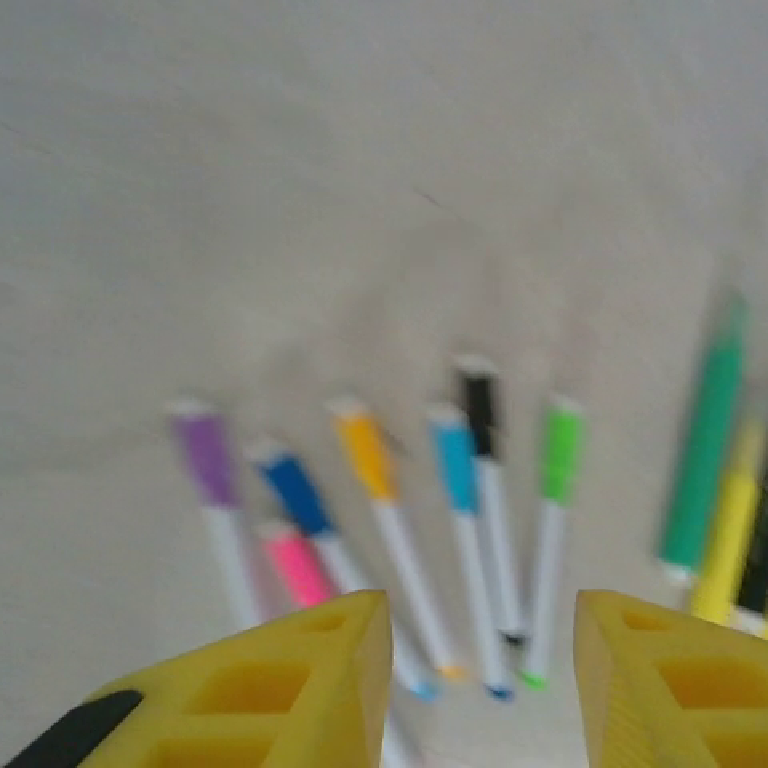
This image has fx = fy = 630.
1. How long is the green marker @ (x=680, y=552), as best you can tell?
approximately 4.9 inches
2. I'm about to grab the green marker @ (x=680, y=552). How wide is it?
approximately 0.6 inches
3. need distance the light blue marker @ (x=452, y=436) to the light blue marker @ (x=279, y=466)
approximately 2.6 inches
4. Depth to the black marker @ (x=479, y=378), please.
approximately 9.7 inches
